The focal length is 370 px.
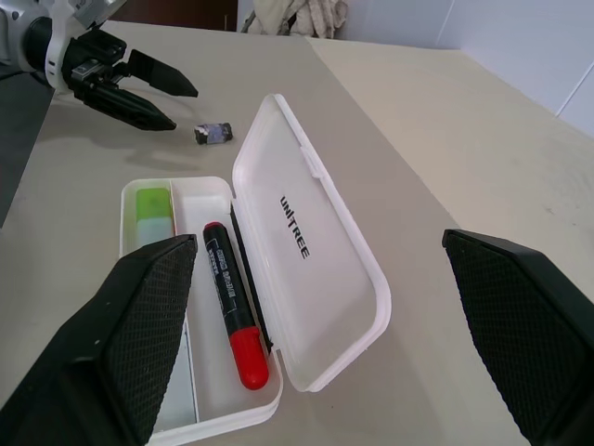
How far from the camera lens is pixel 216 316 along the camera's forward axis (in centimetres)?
23.4

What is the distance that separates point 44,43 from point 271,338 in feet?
1.018

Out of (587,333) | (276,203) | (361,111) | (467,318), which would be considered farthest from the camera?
(361,111)

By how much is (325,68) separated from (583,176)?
0.407 metres

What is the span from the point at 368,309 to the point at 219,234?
142 mm

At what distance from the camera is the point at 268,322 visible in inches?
8.96

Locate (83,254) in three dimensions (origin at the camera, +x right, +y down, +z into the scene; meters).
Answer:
(-0.151, 0.022, 0.264)

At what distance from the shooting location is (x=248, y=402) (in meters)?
0.197

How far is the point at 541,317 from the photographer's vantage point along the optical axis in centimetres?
6.5

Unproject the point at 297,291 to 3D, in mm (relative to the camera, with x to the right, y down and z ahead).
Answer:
(3, 40, 218)

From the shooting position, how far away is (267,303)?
0.776 ft

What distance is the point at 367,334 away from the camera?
0.522ft

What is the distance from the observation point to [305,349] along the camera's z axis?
202mm

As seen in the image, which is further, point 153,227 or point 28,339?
point 153,227

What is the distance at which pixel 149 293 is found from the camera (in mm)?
70

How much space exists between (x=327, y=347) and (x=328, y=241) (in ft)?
0.180

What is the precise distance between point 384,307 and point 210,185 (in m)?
0.213

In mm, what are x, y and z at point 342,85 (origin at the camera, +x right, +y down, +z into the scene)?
(80, -215, 572)

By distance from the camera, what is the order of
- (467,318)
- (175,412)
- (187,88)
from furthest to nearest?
(187,88) > (175,412) > (467,318)

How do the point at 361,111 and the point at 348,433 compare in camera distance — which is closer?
the point at 348,433

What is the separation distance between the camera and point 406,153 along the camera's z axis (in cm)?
44.5

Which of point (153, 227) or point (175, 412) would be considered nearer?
point (175, 412)

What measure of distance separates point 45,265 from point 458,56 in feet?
2.823
